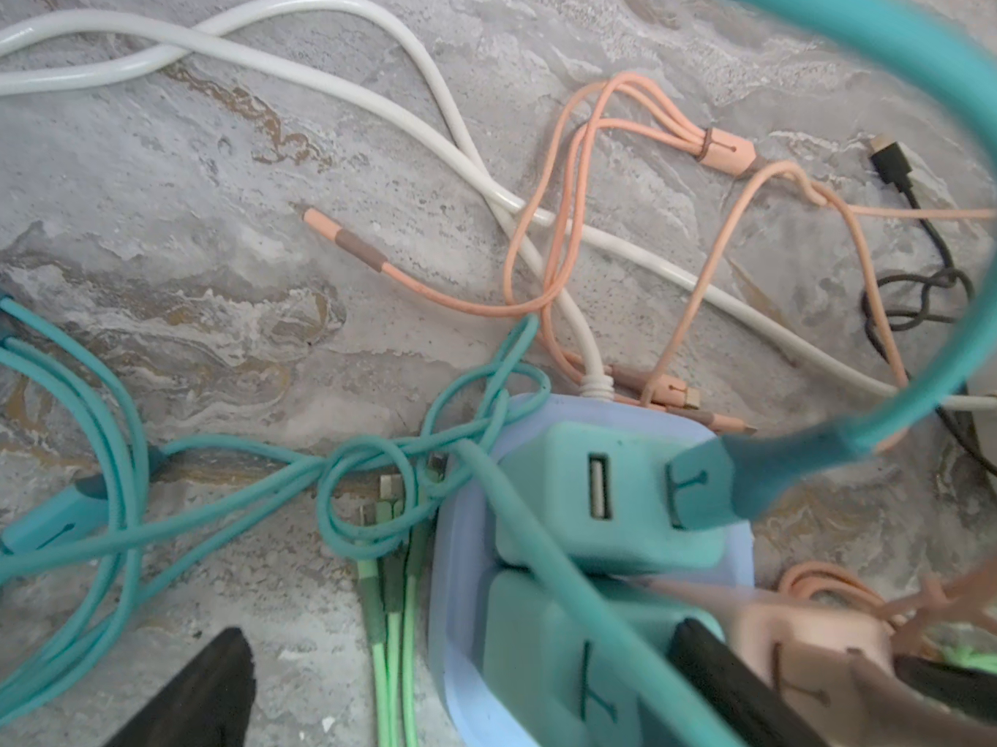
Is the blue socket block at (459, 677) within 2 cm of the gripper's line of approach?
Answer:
no
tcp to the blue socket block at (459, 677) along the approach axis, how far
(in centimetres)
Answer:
1.5 cm more.
